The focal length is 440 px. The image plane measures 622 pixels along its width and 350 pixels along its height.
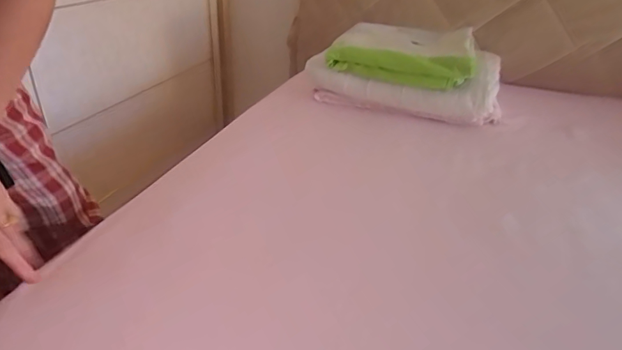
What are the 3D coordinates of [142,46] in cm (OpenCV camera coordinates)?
(-46.1, -35.1, 119.3)

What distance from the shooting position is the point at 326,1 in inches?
47.08

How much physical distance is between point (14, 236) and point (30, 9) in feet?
0.85

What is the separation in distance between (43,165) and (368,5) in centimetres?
86.5

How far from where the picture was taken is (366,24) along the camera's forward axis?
1083 mm

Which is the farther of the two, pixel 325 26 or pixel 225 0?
pixel 225 0

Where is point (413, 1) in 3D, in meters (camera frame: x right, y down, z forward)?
(0.249, -0.421, 1.061)

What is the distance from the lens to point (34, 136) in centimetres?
56.9

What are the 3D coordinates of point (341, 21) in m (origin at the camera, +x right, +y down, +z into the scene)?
(0.083, -0.412, 1.172)

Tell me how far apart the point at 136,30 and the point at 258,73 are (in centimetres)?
39.6

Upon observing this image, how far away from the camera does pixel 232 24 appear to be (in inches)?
57.76

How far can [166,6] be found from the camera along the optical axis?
1.23 meters

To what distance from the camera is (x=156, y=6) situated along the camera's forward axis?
120.8cm

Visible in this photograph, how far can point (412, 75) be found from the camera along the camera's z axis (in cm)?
84.2

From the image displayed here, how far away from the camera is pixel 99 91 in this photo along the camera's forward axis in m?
1.09

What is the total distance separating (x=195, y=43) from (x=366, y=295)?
3.112 feet

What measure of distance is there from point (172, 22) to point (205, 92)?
258 millimetres

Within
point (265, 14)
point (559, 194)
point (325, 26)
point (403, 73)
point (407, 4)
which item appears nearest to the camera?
point (559, 194)

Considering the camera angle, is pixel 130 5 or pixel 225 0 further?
pixel 225 0

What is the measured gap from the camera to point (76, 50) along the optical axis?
1.03 m

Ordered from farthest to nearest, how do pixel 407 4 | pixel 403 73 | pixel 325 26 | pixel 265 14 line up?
pixel 265 14 → pixel 325 26 → pixel 407 4 → pixel 403 73

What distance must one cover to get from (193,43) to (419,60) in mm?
769

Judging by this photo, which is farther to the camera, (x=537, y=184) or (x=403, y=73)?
(x=403, y=73)
